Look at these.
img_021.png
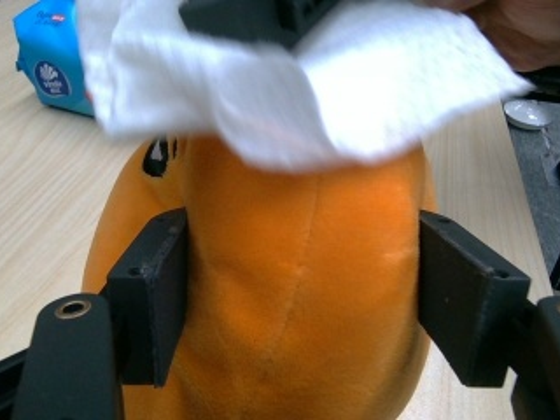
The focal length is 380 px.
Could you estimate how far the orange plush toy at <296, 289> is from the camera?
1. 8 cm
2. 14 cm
1. 8 cm
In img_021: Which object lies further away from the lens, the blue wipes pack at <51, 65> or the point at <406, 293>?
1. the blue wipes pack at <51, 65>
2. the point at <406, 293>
1. the blue wipes pack at <51, 65>
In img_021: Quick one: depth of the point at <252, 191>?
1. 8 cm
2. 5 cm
1. 8 cm
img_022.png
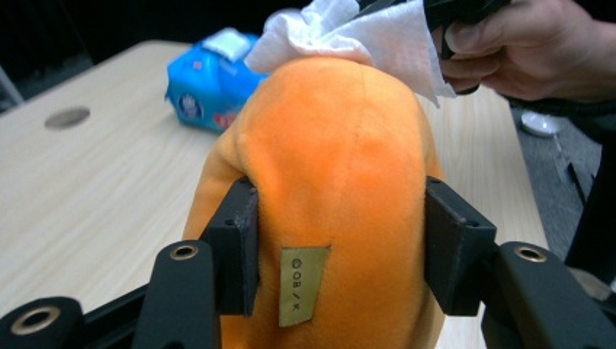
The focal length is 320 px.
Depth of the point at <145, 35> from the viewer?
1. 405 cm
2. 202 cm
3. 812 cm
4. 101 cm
4. 101 cm
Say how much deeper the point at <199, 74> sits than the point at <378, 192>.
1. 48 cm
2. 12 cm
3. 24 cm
3. 24 cm
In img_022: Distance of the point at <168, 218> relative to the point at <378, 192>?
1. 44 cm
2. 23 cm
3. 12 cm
2. 23 cm
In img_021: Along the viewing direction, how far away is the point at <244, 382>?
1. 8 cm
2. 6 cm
1. 8 cm
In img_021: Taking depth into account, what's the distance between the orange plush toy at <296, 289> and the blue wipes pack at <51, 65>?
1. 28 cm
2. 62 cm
1. 28 cm
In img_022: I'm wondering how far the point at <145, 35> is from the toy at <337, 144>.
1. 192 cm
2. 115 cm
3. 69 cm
2. 115 cm
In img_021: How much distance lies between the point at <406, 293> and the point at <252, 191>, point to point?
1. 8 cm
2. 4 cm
2. 4 cm
